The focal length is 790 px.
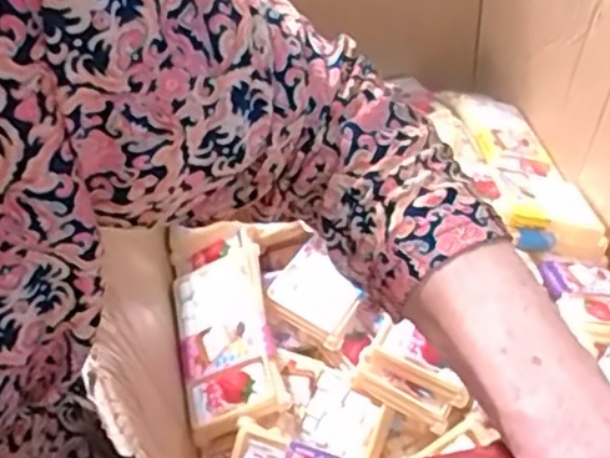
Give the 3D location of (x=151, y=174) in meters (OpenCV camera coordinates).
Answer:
(-0.051, -0.018, 0.265)

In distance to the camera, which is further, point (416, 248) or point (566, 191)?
point (566, 191)

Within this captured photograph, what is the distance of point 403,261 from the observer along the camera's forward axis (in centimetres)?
29.8

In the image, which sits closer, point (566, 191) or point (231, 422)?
point (231, 422)

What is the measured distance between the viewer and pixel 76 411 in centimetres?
39.3

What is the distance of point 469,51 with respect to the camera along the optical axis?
850 mm

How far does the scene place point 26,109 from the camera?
218mm

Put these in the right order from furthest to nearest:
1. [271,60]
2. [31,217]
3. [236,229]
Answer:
[236,229]
[271,60]
[31,217]

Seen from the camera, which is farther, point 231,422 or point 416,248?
point 231,422

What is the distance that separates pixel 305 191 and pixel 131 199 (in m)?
0.083

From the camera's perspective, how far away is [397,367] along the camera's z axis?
56.3cm

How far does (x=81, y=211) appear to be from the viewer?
0.828ft

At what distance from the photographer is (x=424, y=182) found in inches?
12.03

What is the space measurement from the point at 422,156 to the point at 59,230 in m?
0.141

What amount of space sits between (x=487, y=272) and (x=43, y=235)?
154 millimetres

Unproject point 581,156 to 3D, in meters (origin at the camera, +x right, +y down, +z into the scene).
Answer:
(0.261, -0.068, 0.731)

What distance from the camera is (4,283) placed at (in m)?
0.264

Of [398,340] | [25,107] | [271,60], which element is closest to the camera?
[25,107]

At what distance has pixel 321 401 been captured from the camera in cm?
58.9

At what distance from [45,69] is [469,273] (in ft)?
0.522

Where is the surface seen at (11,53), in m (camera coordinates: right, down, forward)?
(-0.077, -0.046, 0.206)

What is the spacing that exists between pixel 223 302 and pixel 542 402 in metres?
0.382

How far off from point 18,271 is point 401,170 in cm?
14.4
